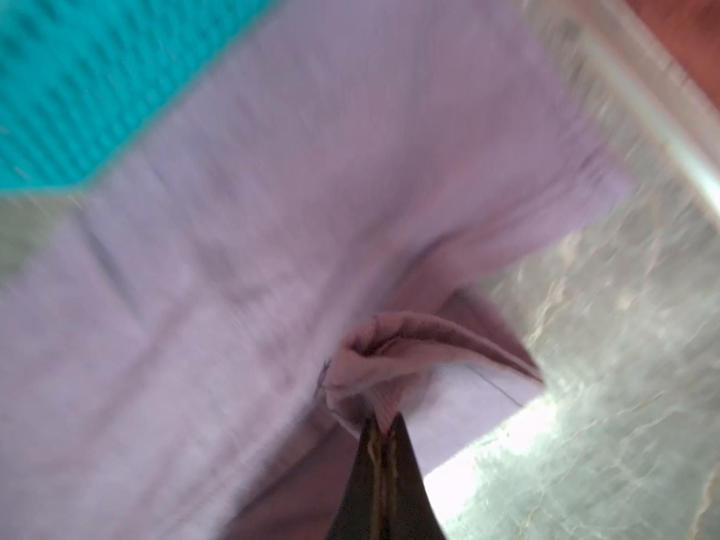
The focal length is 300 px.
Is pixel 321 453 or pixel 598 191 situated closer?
pixel 598 191

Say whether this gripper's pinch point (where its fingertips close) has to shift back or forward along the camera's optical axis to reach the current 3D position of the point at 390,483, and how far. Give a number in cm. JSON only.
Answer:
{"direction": "back", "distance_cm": 2.3}

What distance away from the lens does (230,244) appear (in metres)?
0.210

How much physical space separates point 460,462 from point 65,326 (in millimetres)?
288

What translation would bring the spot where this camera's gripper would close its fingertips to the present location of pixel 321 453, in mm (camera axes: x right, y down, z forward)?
(-30, 59, 100)

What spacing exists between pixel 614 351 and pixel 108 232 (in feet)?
1.110

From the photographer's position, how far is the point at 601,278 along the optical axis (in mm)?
166

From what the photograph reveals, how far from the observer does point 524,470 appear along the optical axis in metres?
0.174

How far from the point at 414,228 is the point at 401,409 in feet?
0.316

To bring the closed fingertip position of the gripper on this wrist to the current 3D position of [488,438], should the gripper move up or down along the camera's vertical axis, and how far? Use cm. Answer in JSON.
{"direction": "down", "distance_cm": 4.5}

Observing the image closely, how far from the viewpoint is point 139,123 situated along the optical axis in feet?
0.699

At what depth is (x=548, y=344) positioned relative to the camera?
171 mm

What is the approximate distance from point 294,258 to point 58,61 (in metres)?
0.137

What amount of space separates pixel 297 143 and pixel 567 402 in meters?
0.222

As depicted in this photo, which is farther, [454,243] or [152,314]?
[152,314]

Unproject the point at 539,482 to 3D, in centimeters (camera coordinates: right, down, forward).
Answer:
(10.6, 11.6, 17.3)

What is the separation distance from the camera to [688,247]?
0.517ft

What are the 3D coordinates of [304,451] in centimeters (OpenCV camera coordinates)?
(-3.5, 10.8, 19.9)

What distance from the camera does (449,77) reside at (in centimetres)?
18.2

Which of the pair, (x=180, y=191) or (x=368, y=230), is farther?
(x=180, y=191)

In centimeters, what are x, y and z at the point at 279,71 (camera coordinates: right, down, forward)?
(-5.3, -12.3, 20.4)

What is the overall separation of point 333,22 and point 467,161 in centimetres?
12.2

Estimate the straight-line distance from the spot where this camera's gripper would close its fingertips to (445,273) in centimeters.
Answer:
10.8

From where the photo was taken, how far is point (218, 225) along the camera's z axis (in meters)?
0.212

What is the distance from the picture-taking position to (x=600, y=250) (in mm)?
166
